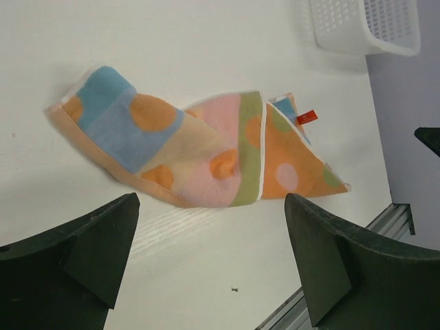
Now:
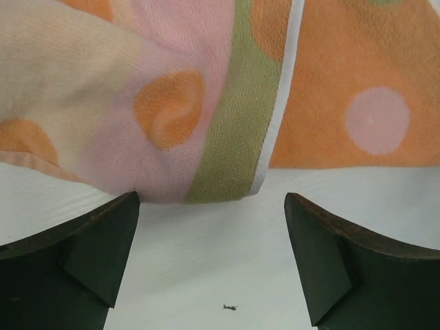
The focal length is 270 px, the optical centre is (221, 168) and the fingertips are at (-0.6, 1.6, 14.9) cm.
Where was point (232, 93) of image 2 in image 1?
[246, 159]
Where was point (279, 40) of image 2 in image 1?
[256, 142]
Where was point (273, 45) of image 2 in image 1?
[255, 143]
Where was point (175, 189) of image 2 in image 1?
[229, 197]
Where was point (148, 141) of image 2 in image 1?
[213, 177]
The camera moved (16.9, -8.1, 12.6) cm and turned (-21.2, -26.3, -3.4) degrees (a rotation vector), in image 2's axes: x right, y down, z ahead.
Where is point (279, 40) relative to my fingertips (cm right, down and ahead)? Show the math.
In image 1: (256, 142)
Lens distortion: small
Corrected for the turn = (256, 142) rotated by (21.2, 26.3, 3.4) degrees = (424, 20)
Disparity in x = 424 - 279 = 145 px
Pixels from centre = 424 - 221 = 203 px
Depth = (focal length * move right - pixels from centre * move ahead) / disparity = (270 * 16.9 - 203 * 12.6) / 145 = (4563 - 2557.8) / 145 = 2005.2 / 145 = 13.8 cm
Right of the camera = (x - centre x) * depth / focal length = (279 - 221) * 13.8 / 270 = 3.0 cm
Down from the camera = (y - centre y) * depth / focal length = (40 - 168) * 13.8 / 270 = -6.5 cm
From the fingertips = (right, down, depth) - fingertips = (3.0, -6.5, 13.8) - (-0.6, 1.6, 14.9) = (3.6, -8.1, -1.1) cm
Would the fingertips close on that exact spot? no
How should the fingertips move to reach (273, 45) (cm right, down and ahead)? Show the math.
In image 1: (255, 143)
Lens distortion: small
Corrected for the turn = (255, 143) rotated by (21.2, 26.3, 3.4) degrees = (422, 21)
Disparity in x = 422 - 273 = 149 px
Pixels from centre = 422 - 221 = 201 px
Depth = (focal length * move right - pixels from centre * move ahead) / disparity = (270 * 16.9 - 201 * 12.6) / 149 = (4563 - 2532.6) / 149 = 2030.4 / 149 = 13.6 cm
Right of the camera = (x - centre x) * depth / focal length = (273 - 221) * 13.6 / 270 = 2.6 cm
Down from the camera = (y - centre y) * depth / focal length = (45 - 168) * 13.6 / 270 = -6.2 cm
From the fingertips = (right, down, depth) - fingertips = (2.6, -6.2, 13.6) - (-0.6, 1.6, 14.9) = (3.2, -7.8, -1.3) cm
Would the fingertips close on that exact spot? no
